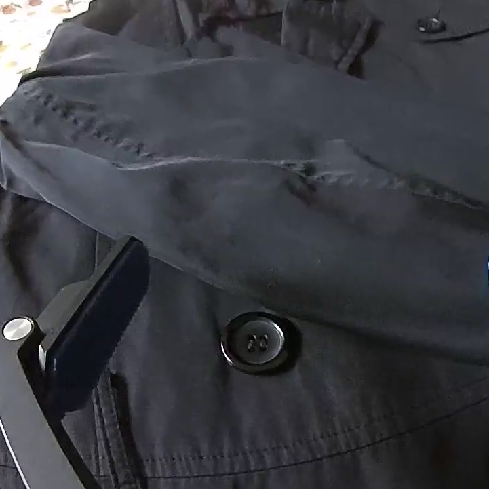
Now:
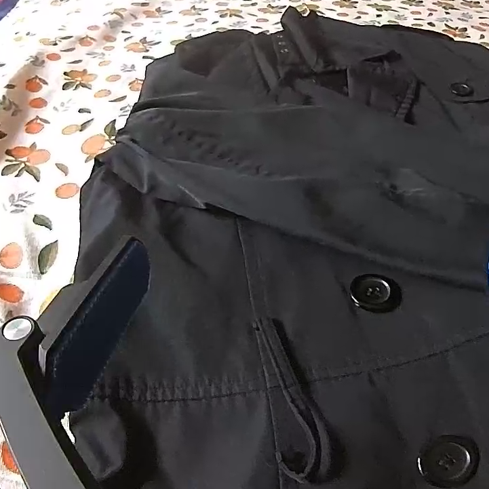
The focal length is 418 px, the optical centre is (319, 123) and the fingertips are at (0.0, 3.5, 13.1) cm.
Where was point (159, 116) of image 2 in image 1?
[37, 89]
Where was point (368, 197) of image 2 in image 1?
[257, 190]
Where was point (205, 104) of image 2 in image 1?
[99, 68]
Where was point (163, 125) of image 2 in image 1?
[37, 100]
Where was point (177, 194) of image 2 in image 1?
[31, 190]
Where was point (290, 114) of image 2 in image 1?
[191, 72]
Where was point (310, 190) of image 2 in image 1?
[179, 180]
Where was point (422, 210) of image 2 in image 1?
[335, 211]
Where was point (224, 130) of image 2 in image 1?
[107, 100]
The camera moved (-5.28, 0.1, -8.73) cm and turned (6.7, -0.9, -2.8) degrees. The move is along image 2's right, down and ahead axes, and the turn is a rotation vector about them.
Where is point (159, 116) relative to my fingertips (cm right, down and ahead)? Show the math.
Match in image 1: (37, 89)
Lens distortion: too large to triangulate
Depth by eye ≈ 32.6 cm
Right of the camera ≈ -13.2 cm
Down from the camera ≈ -0.5 cm
From the fingertips = (right, down, depth) - fingertips = (-13.2, -0.5, 32.6) - (0.0, 3.5, 13.1) = (-13.2, -4.0, 19.5) cm
Between the fingers? no
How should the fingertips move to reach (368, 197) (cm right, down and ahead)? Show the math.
Match in image 1: (257, 190)
Lens distortion: small
Corrected for the turn = (257, 190) rotated by (-6.7, 0.9, 2.8) degrees = (258, 238)
Shift in x = 258 - 368 = -110 px
Pixels from centre = 258 - 319 = -61 px
Depth = (focal length * move right - pixels from centre * move ahead) / shift = (418 * (-5.28) - (-61) * (-8.73)) / (-110) = (-2207.04 - 532.53) / (-110) = -2739.57 / (-110) = 24.9 cm
Right of the camera = (x - centre x) * depth / focal length = (368 - 319) * 24.9 / 418 = 2.9 cm
Down from the camera = (y - centre y) * depth / focal length = (197 - 123) * 24.9 / 418 = 4.4 cm
From the fingertips = (right, down, depth) - fingertips = (2.9, 4.4, 24.9) - (0.0, 3.5, 13.1) = (2.9, 0.9, 11.8) cm
Between the fingers? no
